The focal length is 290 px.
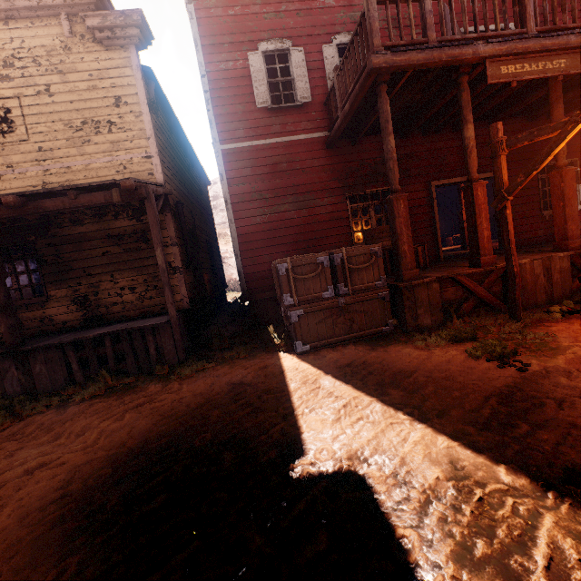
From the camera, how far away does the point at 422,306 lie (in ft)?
18.5

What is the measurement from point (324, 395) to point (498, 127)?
504cm

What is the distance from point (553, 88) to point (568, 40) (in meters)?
0.84

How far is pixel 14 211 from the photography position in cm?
527

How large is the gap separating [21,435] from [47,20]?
29.9 feet

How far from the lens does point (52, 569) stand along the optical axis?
6.40 feet

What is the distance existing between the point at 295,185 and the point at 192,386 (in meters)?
5.74

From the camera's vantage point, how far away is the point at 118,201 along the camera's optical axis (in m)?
5.46

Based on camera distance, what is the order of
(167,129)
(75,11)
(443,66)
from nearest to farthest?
(443,66)
(75,11)
(167,129)

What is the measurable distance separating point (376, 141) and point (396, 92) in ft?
6.89

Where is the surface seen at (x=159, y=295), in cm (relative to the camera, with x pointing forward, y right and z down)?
(765, -345, 13)

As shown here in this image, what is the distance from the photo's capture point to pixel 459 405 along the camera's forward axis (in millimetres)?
2984

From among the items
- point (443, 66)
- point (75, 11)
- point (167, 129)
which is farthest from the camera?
point (167, 129)

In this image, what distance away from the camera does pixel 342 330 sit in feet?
18.5

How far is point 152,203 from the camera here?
5.73 metres

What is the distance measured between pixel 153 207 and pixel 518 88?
874cm

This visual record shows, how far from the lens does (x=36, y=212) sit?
532 centimetres

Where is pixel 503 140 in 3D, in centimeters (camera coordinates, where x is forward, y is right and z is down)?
(469, 344, -242)

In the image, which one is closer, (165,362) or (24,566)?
(24,566)

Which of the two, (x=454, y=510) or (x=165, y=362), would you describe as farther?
(x=165, y=362)

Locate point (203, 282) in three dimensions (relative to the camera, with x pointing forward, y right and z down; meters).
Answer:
(10.46, -3.12, -0.28)

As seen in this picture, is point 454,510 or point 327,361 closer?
point 454,510

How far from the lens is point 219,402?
4.02 metres
